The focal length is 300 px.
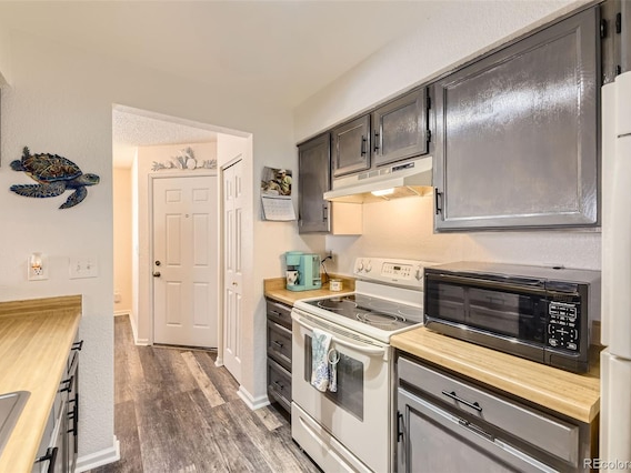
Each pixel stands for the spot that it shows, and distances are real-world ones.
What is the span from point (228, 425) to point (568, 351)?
2.11 meters

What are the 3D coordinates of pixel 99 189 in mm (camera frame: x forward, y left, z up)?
(1767, 1303, 284)

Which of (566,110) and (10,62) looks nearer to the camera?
(566,110)

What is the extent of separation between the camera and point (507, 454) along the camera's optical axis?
105 cm

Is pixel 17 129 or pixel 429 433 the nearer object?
pixel 429 433

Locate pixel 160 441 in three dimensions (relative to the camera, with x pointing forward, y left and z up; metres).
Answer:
(2.00, 1.05, -1.38)

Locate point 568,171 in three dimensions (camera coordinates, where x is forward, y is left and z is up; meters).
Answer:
(1.17, -0.92, 0.24)

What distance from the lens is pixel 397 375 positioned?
1422 mm

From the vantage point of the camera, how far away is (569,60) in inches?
45.8

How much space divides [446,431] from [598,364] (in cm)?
58

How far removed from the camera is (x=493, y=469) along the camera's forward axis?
1.08 m

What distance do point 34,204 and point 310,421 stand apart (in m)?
2.02

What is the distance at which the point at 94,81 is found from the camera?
1779 millimetres

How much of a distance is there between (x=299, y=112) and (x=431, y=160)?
4.52ft

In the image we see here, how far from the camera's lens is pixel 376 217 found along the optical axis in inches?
92.1

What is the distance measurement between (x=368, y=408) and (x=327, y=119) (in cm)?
188

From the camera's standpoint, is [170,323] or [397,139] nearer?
[397,139]

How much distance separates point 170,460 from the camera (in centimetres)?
184

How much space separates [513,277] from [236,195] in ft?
7.30

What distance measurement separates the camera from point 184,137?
3426 millimetres

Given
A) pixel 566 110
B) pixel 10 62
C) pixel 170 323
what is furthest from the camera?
pixel 170 323

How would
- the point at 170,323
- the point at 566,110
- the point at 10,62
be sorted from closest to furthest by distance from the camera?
the point at 566,110 → the point at 10,62 → the point at 170,323

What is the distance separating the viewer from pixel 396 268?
2.06 metres
